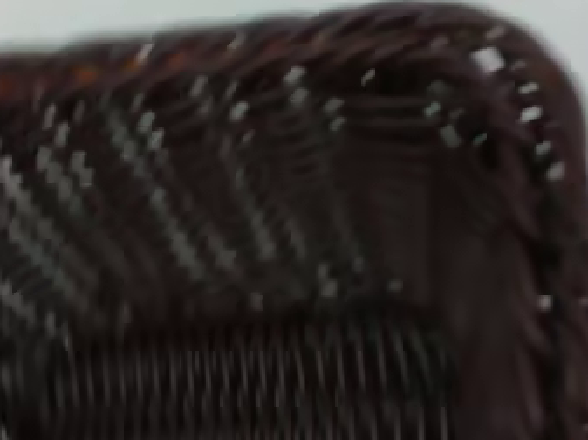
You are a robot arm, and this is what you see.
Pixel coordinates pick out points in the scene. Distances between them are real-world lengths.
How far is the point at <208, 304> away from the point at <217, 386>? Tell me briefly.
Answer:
About 1.1 inches apart.
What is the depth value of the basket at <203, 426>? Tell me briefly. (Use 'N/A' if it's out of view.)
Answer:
12.7 inches from the camera.
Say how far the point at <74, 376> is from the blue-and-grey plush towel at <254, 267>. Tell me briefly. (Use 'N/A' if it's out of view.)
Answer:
N/A
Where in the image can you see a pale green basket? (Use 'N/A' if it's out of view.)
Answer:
N/A
